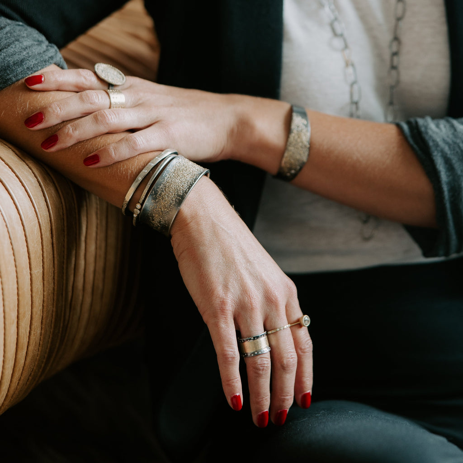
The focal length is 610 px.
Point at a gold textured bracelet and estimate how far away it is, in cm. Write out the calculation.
Position in the image: (170, 193)
Opposite edges: (149, 225), (191, 161)
Apparent span = sqrt((191 - 149)^2 + (225 - 161)^2) = 77 px
True span: about 5.6 cm
Depth = focal length * true span / apparent span = 610 * 5.6 / 77 = 44.4 cm
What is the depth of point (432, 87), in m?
0.554
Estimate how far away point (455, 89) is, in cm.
54.1
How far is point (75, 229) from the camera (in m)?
0.473
